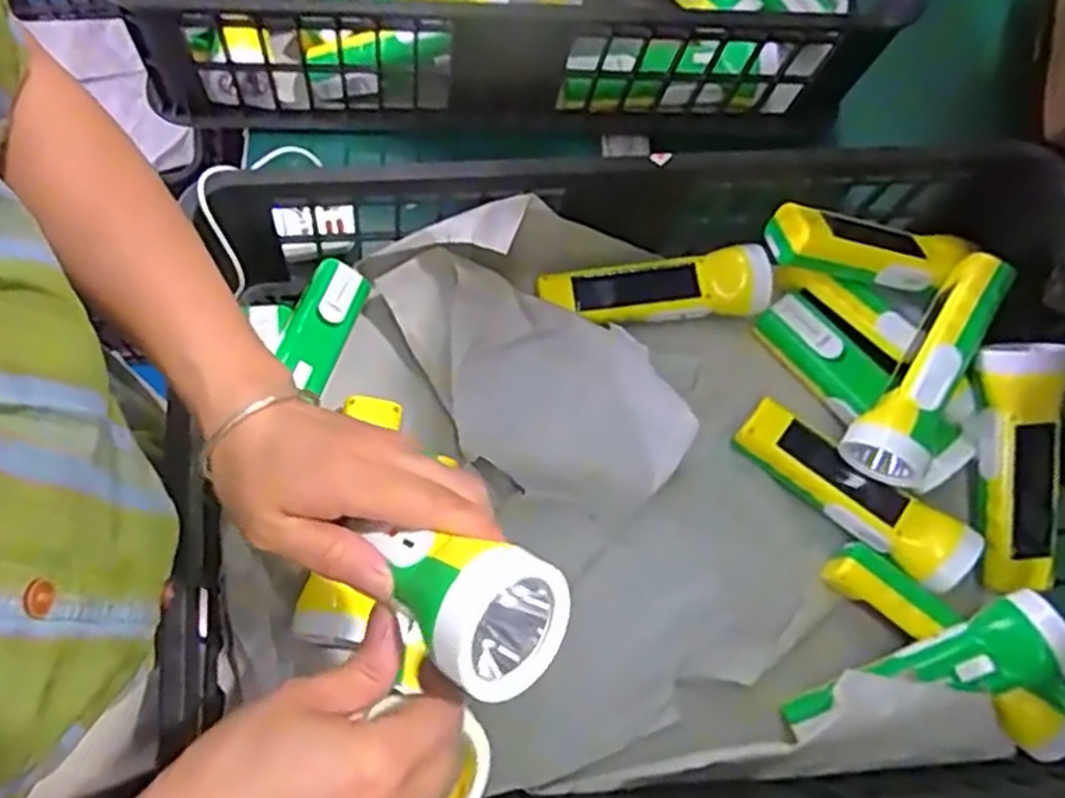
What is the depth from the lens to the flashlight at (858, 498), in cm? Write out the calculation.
Edge pixels: (744, 422), (972, 573)
Physical size across the view ~ 19.5 cm
Size in pixels = sqrt((972 - 744)**2 + (573 - 422)**2) = 273 px
Focal length ~ 820 px
Distance from the camera = focal length * physical size / size in pixels = 820 * 19.5 / 273 = 58.6 cm
